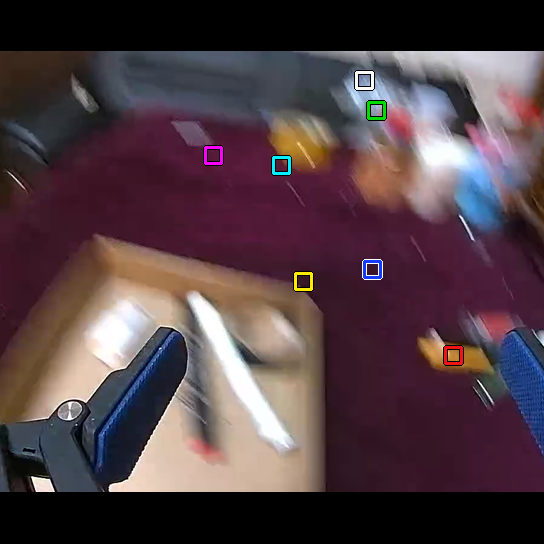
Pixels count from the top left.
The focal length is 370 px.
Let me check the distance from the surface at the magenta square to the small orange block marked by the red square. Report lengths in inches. Approximately 18.2 inches.
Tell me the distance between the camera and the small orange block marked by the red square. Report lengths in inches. Approximately 12.8 inches.
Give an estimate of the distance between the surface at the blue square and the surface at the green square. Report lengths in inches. Approximately 44.6 inches.
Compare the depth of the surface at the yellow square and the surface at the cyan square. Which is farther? The surface at the cyan square.
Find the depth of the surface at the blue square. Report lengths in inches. Approximately 16.6 inches.
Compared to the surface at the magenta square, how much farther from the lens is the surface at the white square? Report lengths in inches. Approximately 29.9 inches.
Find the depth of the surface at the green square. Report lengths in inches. Approximately 51.9 inches.
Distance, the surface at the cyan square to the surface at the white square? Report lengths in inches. Approximately 40.2 inches.
